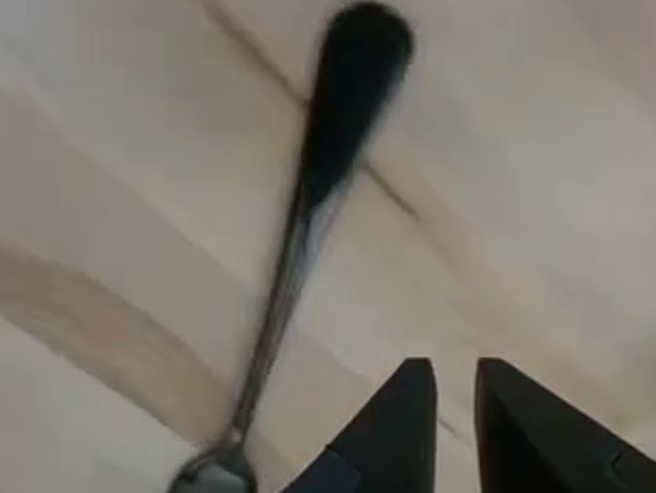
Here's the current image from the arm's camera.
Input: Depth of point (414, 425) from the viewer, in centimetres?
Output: 8.0 centimetres, roughly.
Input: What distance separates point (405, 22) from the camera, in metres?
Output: Around 0.137 metres.
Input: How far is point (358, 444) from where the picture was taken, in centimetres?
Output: 7.5 centimetres from the camera.
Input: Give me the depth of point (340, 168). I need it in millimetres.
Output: Around 149 millimetres.
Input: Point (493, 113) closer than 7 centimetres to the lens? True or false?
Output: false
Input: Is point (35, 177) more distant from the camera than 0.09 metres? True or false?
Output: true
